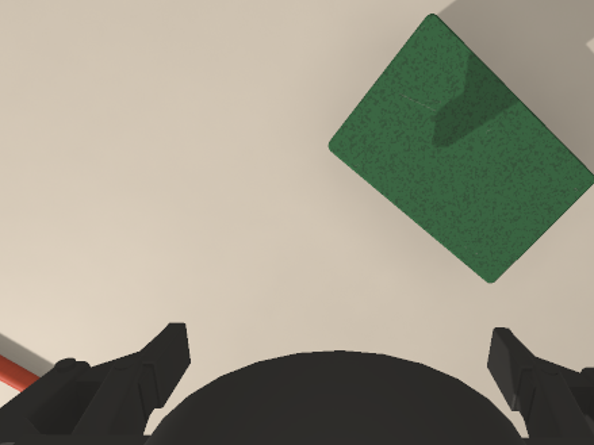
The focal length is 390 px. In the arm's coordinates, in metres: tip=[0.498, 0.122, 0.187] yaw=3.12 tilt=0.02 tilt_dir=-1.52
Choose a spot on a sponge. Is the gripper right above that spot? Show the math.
Sponge: at (460, 152)
Spot straight below the gripper: (343, 249)
Gap right in the image ~ 0.054 m
Gap up in the image ~ 0.059 m
Image right, in the arm's axes = (cos(yaw), sin(yaw)) = (cos(3.12), sin(3.12)) = (-1.000, 0.022)
Image up, in the arm's axes = (-sin(yaw), cos(yaw)) = (-0.022, -1.000)
Move = gap right * image right + gap up * image up = 0.054 * (-1.000, 0.022) + 0.059 * (-0.022, -1.000) = (-0.055, -0.058) m
New position = tip + move = (0.498, 0.122) + (-0.055, -0.058) = (0.443, 0.064) m
Distance to move = sqrt((-0.055)**2 + (-0.058)**2) = 0.080 m
Lined up (within 0.02 m)? 0.080 >= 0.02, so no
